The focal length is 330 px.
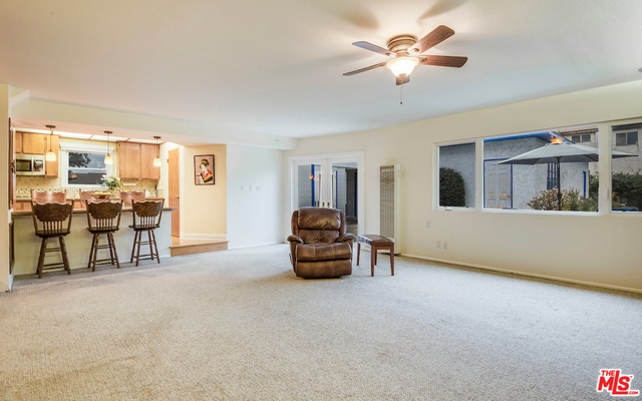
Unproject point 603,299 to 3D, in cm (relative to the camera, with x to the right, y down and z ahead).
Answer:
(310, 108, 366)

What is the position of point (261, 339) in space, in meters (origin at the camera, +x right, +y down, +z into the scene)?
(-0.47, 1.10, 2.63)

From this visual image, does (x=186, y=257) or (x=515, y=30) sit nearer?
(x=515, y=30)

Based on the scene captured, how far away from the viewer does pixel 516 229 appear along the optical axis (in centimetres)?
485

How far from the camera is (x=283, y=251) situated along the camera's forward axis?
6750 mm

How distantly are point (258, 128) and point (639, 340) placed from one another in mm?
6146

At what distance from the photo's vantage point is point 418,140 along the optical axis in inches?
237

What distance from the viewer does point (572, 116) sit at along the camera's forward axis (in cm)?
431

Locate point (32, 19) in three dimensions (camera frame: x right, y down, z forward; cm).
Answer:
(-215, -135, 248)

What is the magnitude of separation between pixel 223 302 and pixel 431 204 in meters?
3.90

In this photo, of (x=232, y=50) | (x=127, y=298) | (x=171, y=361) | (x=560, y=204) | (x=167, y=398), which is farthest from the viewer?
(x=560, y=204)

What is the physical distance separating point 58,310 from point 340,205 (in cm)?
512

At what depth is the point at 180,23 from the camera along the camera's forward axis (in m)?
2.55

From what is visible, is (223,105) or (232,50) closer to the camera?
(232,50)

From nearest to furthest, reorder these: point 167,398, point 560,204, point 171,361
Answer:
point 167,398 < point 171,361 < point 560,204

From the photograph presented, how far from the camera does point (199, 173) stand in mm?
7320

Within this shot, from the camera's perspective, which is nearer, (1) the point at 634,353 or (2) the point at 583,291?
(1) the point at 634,353

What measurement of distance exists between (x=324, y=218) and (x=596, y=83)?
376 centimetres

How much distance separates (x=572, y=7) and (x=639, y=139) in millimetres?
2717

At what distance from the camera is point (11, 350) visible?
96.5 inches

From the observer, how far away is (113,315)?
10.5ft

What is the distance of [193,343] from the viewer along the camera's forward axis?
2.56 metres

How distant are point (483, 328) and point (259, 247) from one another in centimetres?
524
